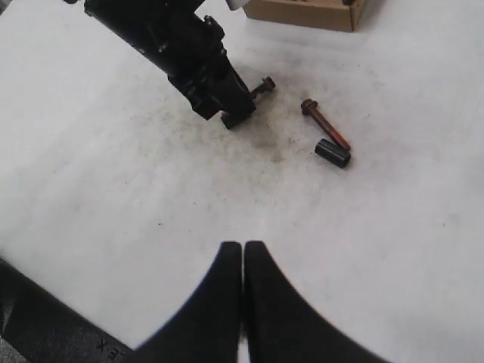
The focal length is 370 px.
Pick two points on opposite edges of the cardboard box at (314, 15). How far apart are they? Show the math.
Physical size ~ 15.1 cm
Opposite edges: (246, 15), (361, 15)
Apparent size = 361 - 246 = 115 px
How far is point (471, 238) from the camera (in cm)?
32.3
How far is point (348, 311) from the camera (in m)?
0.331
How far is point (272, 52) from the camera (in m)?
0.472
